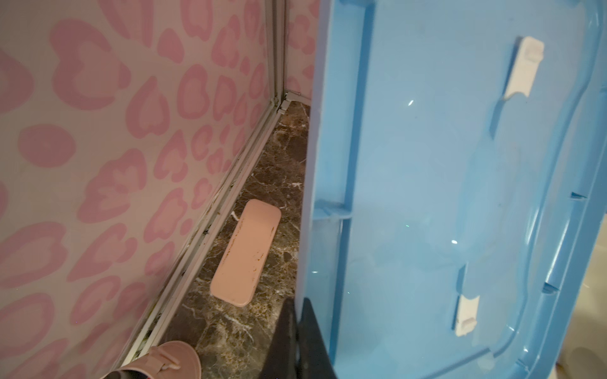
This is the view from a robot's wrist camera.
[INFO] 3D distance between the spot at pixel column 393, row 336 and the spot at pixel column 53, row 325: 35.0 cm.
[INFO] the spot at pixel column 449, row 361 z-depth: 15.8 cm.
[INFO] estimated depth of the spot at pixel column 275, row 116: 53.2 cm.
